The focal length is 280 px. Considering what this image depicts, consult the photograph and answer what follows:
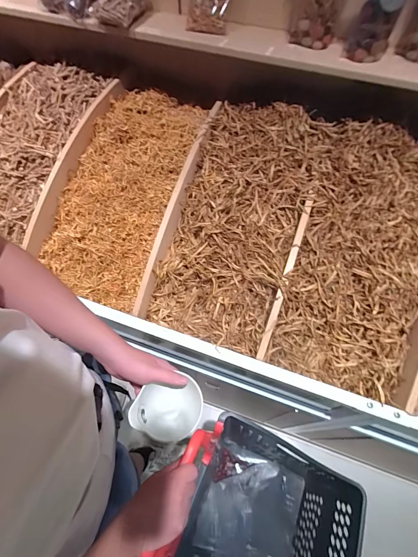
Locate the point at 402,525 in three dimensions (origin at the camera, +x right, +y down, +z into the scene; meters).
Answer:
(0.895, 1.138, 1.273)

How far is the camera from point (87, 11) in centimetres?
64.4

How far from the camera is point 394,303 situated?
1.924 feet

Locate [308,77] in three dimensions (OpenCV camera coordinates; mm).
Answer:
(223, -448, 634)

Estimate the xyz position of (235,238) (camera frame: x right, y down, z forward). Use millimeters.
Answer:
(59, -89, 627)

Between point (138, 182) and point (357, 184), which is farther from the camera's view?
point (138, 182)

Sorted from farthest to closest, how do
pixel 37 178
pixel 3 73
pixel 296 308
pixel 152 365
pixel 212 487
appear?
pixel 212 487 > pixel 3 73 > pixel 37 178 > pixel 296 308 > pixel 152 365

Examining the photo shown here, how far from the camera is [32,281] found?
1.357ft

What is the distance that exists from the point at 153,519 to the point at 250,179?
669 mm

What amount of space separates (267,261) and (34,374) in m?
0.476

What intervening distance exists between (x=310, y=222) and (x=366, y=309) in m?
0.221

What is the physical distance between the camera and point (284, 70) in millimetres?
630

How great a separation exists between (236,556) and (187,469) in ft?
2.108

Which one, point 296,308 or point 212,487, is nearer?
point 296,308

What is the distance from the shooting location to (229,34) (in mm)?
648

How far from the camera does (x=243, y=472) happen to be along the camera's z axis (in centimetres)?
105.0

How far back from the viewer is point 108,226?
713 millimetres

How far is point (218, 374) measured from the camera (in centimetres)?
76.6

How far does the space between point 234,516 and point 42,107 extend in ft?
4.595

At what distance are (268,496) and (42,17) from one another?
5.248 feet

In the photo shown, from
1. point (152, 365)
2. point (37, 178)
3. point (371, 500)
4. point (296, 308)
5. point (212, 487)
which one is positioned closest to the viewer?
point (152, 365)

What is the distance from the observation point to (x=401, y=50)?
0.613 metres

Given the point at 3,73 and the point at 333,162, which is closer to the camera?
the point at 333,162
